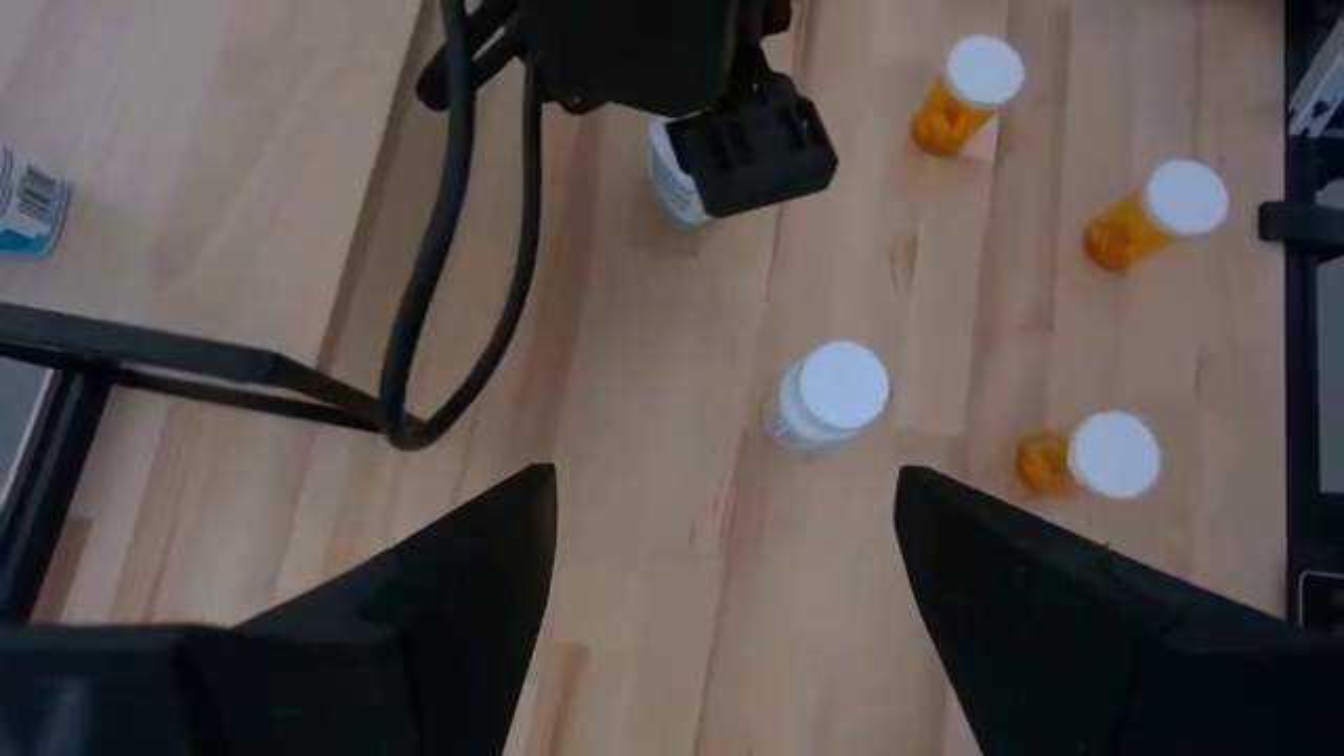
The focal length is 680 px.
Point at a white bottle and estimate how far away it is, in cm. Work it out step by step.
Position in the image: (828, 402)
Edges: (800, 362), (850, 438)
Span in pixels = √((850 - 800)² + (438 - 362)²) = 91 px
True span ≈ 4.3 cm
Depth = focal length · true span / span in pixels = 680 · 4.3 / 91 = 32.1 cm
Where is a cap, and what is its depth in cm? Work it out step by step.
Position in the image: (1114, 442)
Edges: (1069, 455), (1160, 455)
Span in pixels = 1160 - 1069 = 91 px
True span ≈ 4.7 cm
Depth = focal length · true span / span in pixels = 680 · 4.7 / 91 = 35.1 cm
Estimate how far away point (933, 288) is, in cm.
43.8
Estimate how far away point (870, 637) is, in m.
0.396
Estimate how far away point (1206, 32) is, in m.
0.480
